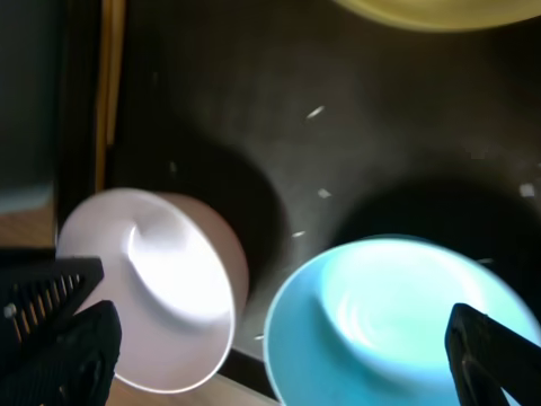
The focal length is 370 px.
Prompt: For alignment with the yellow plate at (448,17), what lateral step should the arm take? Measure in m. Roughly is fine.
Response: right by 0.07 m

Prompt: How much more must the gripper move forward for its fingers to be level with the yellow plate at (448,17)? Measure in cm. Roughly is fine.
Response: 11 cm

